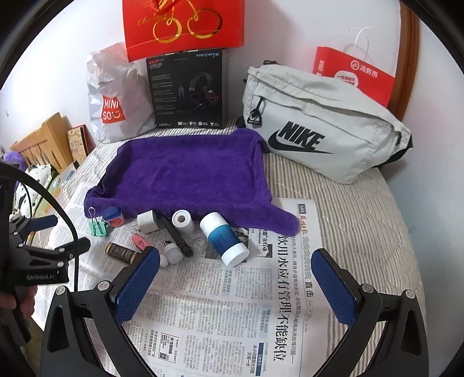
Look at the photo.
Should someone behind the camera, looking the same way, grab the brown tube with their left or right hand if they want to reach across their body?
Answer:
Right.
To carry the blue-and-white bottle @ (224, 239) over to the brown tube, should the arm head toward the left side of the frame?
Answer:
Yes.
